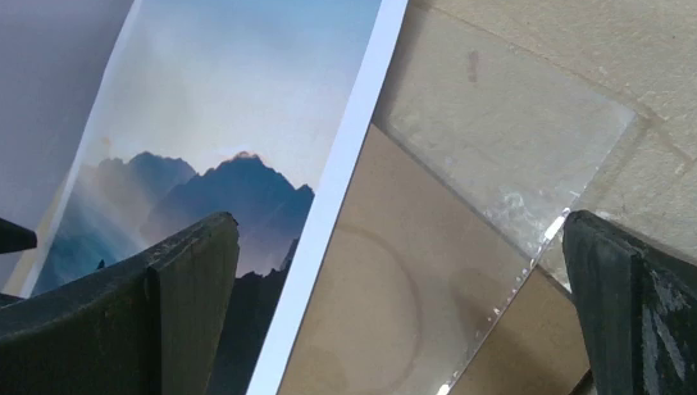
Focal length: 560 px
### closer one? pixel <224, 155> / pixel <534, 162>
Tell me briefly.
Pixel <534, 162> is closer.

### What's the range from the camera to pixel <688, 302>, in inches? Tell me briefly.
It's about 3.2in away.

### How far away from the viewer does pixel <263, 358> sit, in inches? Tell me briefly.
8.7in or so.

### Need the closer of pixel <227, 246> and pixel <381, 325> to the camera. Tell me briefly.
Pixel <227, 246>.

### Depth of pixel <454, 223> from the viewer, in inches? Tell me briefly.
6.8in.

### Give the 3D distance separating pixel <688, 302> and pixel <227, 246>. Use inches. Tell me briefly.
I'd say 4.1in.

